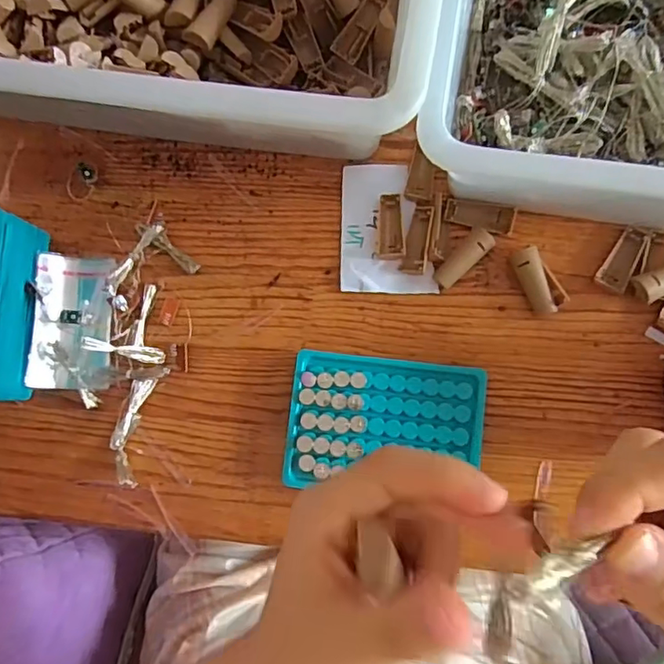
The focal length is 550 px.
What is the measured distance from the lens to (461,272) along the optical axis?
0.404m

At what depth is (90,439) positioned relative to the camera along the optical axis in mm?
415

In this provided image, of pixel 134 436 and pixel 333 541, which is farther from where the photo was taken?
pixel 134 436

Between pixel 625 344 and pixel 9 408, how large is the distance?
1.507ft

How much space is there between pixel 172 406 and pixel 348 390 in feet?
0.443

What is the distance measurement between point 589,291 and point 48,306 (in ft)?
1.296

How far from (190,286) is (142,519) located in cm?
17.6

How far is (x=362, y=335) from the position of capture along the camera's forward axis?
0.412 metres

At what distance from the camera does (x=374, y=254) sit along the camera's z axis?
41.5 centimetres

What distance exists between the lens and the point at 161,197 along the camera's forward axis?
438 mm

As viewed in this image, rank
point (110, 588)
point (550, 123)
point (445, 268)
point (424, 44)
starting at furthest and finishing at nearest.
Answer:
1. point (110, 588)
2. point (445, 268)
3. point (550, 123)
4. point (424, 44)

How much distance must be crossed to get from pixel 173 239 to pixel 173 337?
7.7cm

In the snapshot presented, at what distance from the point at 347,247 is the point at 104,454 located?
238mm

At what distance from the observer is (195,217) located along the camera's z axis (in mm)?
435

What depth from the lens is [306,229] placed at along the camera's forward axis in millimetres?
427

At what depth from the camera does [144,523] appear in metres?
0.407

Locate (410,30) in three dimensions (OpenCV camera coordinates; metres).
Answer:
(0.044, -0.169, 0.310)

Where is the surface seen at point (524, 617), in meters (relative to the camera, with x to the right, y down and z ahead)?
(0.139, 0.205, 0.399)

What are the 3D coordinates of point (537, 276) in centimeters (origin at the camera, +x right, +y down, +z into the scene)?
(14.5, -3.9, 39.1)

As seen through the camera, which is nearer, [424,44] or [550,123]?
[424,44]

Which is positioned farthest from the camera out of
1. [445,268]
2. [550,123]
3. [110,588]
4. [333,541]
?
[110,588]

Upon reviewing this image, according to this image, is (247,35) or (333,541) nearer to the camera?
(333,541)

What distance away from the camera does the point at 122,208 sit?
43.7 centimetres
